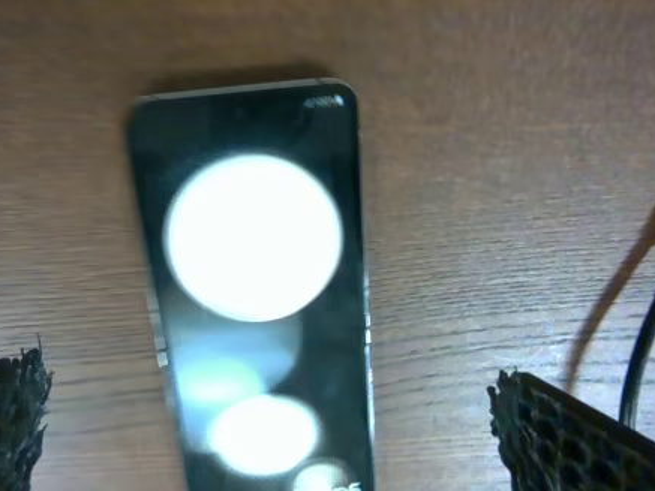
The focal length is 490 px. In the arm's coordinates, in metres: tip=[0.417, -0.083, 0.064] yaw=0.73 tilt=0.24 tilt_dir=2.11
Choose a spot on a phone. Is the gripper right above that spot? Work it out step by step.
Phone: pixel (243, 151)
Going straight down, the gripper lands at: (267, 279)
Gap right in the image ~ -0.007 m
Gap up in the image ~ 0.043 m
Image right, in the arm's axes = (cos(yaw), sin(yaw)) = (cos(0.73), sin(0.73)) = (0.745, 0.667)
Image up, in the arm's axes = (-sin(yaw), cos(yaw)) = (-0.667, 0.745)
Move = gap right * image right + gap up * image up = -0.007 * (0.745, 0.667) + 0.043 * (-0.667, 0.745) = (-0.034, 0.027) m
New position = tip + move = (0.417, -0.083) + (-0.034, 0.027) = (0.383, -0.056) m
Length of the move = sqrt((-0.034)**2 + 0.027**2) = 0.043 m
Lined up (within 0.02 m)? 0.043 >= 0.02, so no
